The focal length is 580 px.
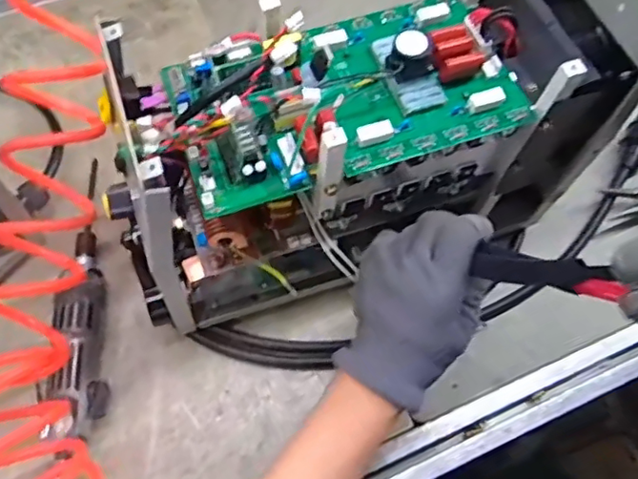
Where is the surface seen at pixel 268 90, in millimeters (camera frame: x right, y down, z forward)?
(-35, -101, 384)

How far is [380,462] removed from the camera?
486mm

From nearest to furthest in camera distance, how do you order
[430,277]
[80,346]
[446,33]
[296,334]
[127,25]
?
[430,277]
[446,33]
[80,346]
[296,334]
[127,25]

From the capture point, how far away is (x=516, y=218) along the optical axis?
0.56 metres

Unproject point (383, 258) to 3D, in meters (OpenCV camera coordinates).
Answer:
(0.043, 0.012, 0.397)

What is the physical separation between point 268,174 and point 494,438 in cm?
29.5

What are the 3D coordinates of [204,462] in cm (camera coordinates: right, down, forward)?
(-9.4, 18.0, 46.6)

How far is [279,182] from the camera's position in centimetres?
36.4

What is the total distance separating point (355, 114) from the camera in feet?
1.28

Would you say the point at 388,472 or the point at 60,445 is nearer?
the point at 60,445

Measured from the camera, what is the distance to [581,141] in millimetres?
484

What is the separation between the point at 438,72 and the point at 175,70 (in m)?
0.18

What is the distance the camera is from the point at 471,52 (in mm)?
410

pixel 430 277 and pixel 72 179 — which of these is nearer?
pixel 430 277

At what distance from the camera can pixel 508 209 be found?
1.832 feet

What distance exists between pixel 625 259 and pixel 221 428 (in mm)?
348

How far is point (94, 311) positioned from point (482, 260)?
31.6 centimetres

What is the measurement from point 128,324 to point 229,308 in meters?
0.09

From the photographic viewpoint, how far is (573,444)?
0.99 meters

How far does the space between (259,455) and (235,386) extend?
0.06 meters

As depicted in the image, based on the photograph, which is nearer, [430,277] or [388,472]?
[430,277]

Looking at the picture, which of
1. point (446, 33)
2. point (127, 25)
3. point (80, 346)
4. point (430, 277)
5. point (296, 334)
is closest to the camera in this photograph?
point (430, 277)

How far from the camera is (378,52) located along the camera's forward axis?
0.40m
